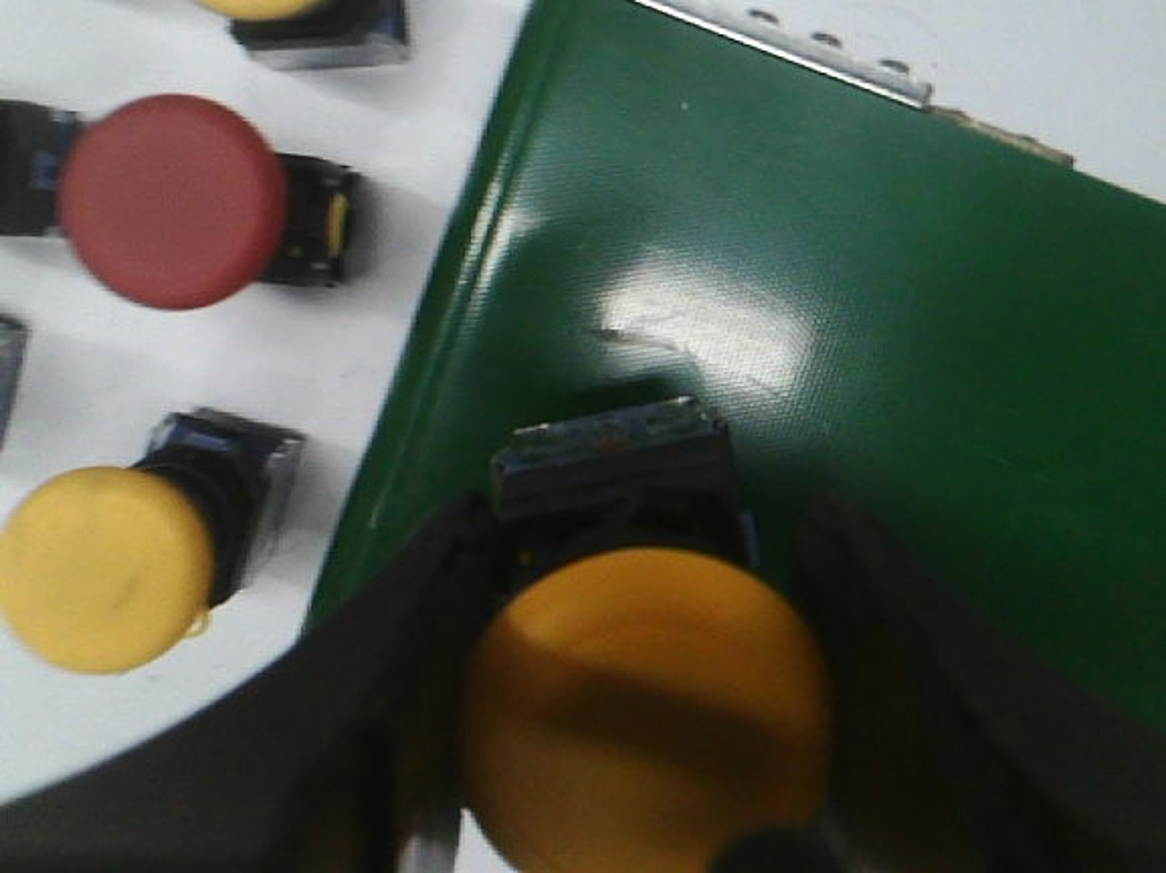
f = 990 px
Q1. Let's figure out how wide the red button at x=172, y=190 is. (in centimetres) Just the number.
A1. 3.7

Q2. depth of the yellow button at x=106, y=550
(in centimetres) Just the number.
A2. 18.1

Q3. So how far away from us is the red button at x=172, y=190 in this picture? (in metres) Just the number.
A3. 0.175

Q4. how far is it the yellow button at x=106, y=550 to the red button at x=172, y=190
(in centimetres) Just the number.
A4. 6.6

